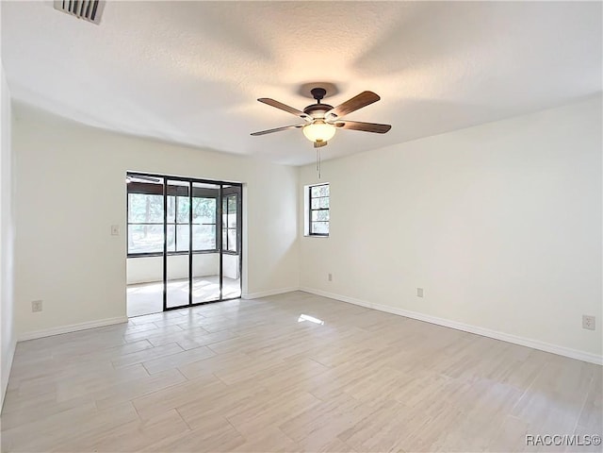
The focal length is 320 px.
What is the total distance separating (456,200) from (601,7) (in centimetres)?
244

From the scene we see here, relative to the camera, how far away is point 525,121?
3408 mm

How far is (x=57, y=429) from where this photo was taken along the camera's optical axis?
2016 millimetres

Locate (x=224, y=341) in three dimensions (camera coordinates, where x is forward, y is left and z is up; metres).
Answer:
(3.56, 0.86, -1.28)

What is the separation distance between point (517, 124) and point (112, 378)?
4.68 meters

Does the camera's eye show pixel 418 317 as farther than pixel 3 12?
Yes

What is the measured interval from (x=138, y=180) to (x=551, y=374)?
5.42 metres

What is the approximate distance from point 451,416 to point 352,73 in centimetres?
254

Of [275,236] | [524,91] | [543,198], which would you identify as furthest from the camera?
[275,236]

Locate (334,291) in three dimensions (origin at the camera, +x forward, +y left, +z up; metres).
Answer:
(5.58, -0.59, -1.13)

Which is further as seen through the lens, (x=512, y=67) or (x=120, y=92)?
(x=120, y=92)

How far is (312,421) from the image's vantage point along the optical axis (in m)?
2.12

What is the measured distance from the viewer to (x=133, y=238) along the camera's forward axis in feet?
15.7

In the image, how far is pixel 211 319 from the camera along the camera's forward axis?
4.38 meters

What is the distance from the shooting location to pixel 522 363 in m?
2.97

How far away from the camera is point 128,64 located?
2291mm

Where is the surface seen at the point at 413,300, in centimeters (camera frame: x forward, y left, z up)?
(443, -156, -103)

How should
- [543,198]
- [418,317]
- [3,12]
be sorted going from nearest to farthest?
[3,12], [543,198], [418,317]

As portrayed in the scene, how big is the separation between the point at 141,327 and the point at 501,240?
4436 millimetres

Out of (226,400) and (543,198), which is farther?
(543,198)

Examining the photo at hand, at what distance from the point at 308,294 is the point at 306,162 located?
2433 millimetres

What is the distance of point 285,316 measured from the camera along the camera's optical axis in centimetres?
449

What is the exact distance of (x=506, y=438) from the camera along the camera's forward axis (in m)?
1.94
